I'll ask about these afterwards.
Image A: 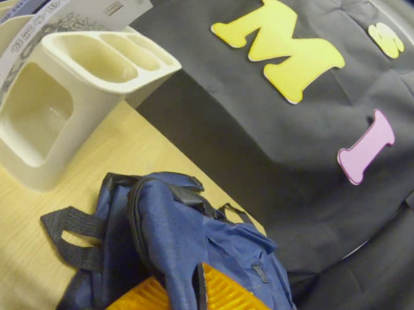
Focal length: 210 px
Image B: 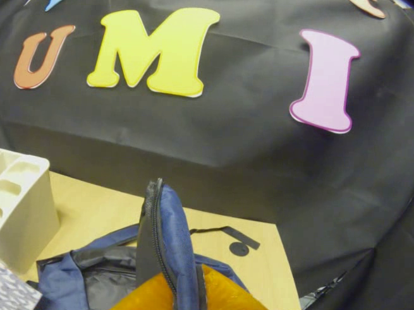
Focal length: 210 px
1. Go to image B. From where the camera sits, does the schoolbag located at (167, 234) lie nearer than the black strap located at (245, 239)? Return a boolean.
True
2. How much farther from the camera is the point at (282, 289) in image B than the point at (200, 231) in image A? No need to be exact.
130 millimeters
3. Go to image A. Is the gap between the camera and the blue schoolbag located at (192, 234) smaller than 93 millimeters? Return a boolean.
False
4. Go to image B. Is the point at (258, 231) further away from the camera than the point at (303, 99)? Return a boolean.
True
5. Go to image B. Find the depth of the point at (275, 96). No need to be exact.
Approx. 443 millimeters
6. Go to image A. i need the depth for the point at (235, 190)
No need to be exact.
Approx. 650 millimeters
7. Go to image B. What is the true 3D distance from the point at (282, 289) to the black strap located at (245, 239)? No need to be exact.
Approx. 202 millimeters
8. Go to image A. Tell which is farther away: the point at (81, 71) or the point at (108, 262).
The point at (108, 262)
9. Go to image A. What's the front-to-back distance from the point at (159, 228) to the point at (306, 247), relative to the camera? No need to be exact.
Approx. 558 millimeters
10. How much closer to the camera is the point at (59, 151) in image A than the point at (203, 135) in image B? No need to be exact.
378 millimeters
